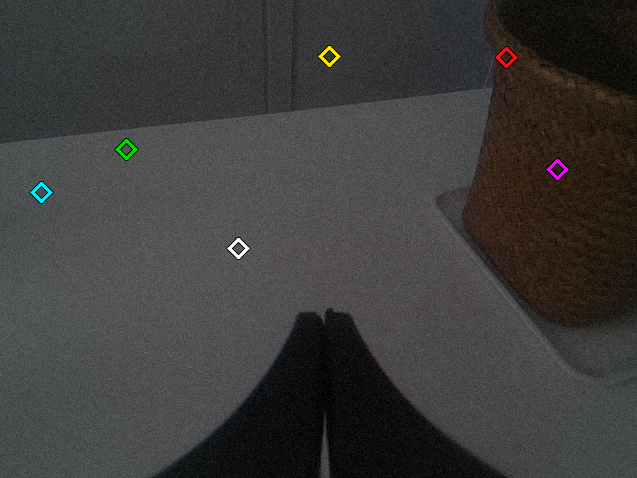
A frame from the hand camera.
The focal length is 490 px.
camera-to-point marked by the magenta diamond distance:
356 mm
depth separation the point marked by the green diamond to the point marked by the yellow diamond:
363 mm
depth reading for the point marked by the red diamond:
344 mm
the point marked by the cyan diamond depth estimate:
566 mm
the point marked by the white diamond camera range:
507 mm
